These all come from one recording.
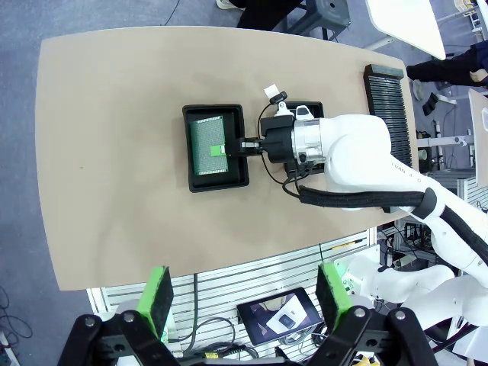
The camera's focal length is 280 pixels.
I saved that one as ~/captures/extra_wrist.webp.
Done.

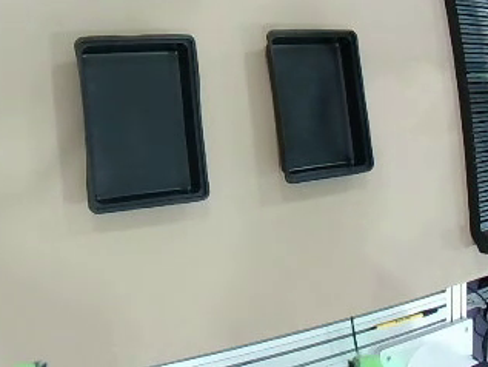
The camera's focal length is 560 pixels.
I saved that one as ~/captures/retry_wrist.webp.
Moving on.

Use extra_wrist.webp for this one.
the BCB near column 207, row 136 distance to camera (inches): 23.1
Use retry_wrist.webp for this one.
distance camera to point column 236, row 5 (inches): 26.4
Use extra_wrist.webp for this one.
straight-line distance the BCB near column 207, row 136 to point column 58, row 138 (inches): 13.3
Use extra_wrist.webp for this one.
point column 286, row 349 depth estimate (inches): 34.9
